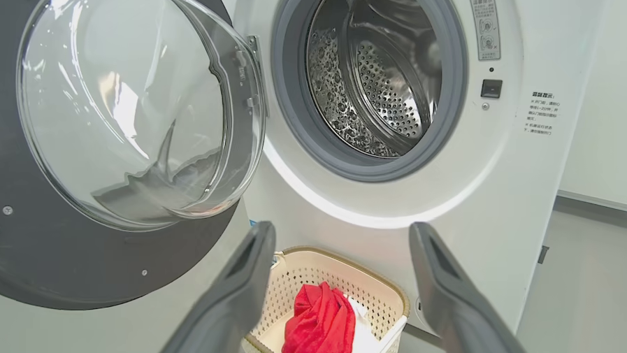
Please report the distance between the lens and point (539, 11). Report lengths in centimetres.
34.7 cm

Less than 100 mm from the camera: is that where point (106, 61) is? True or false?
false

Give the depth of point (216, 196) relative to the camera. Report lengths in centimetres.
43.6 cm

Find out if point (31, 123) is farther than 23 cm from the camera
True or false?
true

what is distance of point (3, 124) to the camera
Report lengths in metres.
0.274 m

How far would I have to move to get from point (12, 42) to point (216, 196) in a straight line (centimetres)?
22.9 cm

